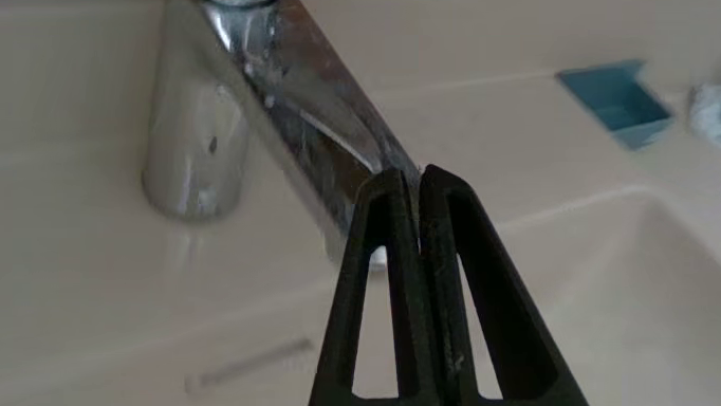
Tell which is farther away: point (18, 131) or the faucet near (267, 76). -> It's point (18, 131).
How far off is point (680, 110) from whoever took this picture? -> About 64.3 centimeters.
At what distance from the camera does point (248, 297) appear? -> Roughly 32.2 centimeters from the viewpoint.
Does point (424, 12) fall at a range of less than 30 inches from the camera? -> yep
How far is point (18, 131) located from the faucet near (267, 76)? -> Looks like 16.0 centimeters.
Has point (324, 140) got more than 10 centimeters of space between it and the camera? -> yep
